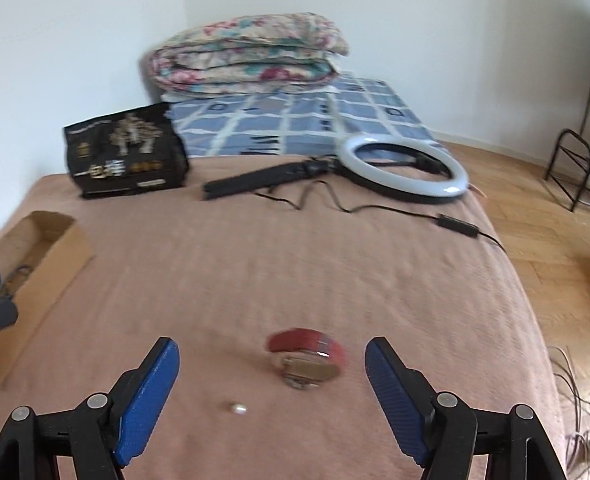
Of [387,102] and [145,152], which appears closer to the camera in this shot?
[145,152]

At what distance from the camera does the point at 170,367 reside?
0.314 ft

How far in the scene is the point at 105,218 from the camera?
0.41 meters

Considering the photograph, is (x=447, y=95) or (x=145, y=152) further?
(x=447, y=95)

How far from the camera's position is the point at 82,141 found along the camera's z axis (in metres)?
0.41

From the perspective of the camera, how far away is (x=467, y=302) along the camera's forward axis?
0.28 meters

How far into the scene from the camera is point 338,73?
94.0 cm

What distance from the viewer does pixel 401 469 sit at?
0.17 meters

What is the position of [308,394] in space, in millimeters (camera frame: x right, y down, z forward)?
(13, 126, 218)

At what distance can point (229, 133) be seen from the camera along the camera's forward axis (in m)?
0.69

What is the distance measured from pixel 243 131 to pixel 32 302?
0.60 m

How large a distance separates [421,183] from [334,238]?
6.82 inches

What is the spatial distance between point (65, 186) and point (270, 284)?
1.832ft

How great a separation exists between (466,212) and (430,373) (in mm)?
293

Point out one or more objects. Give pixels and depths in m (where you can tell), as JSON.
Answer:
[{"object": "red bracelet", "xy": [307, 358]}, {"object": "black bag", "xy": [125, 158], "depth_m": 0.429}, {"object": "small bead", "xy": [238, 407], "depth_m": 0.205}]

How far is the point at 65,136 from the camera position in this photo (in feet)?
1.29

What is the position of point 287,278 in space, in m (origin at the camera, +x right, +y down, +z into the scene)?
(-0.008, 0.041, 0.317)

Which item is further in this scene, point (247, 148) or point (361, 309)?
point (247, 148)
